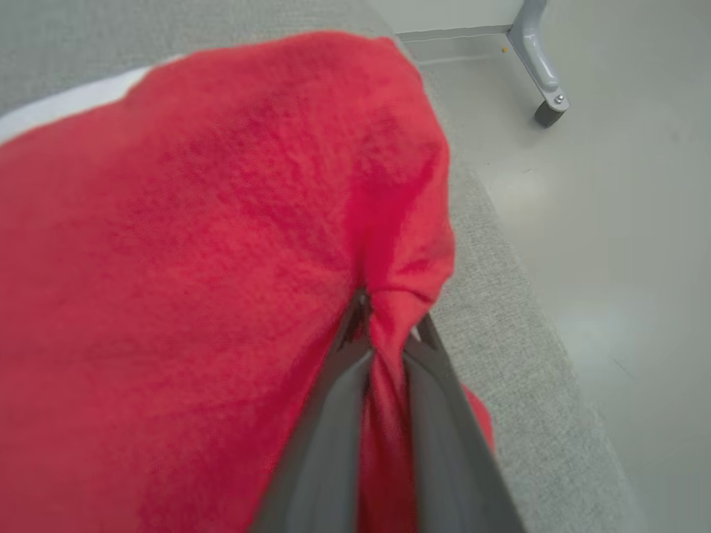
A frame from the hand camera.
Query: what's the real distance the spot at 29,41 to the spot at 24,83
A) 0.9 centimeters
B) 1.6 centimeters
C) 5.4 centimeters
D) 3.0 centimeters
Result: D) 3.0 centimeters
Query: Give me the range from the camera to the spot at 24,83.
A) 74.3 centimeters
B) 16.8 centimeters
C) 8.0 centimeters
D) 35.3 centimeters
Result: B) 16.8 centimeters
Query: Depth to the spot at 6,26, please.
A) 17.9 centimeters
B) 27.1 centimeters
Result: A) 17.9 centimeters
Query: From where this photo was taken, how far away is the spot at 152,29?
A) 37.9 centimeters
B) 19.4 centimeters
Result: B) 19.4 centimeters
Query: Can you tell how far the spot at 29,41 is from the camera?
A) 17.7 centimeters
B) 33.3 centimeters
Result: A) 17.7 centimeters
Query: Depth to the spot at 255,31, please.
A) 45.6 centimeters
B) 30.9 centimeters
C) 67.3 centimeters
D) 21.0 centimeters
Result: D) 21.0 centimeters
